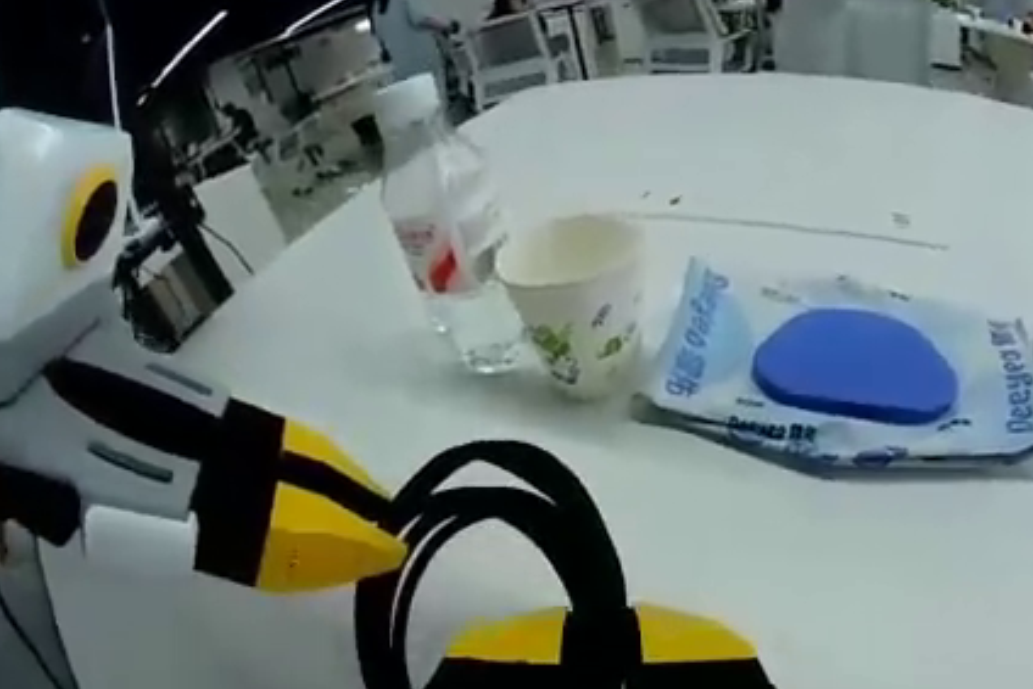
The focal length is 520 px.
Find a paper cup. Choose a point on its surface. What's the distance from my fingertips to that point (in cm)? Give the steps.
Where the fingertips would meet: pixel (633, 585), depth ≈ 12.8 cm
Paper cup: pixel (576, 298), depth ≈ 22.7 cm
Forward = object depth - fingertip depth = 22.7 - 12.8 = 9.9 cm
Right of the fingertips ≈ -1.8 cm
Down from the fingertips ≈ -9.0 cm
Straight-line distance = sqrt(forward^2 + right^2 + down^2) = sqrt(9.9^2 + (-1.8)^2 + (-9.0)^2) = 13.5 cm
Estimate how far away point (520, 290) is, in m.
0.230
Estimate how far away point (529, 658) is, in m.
0.080
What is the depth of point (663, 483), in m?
0.231
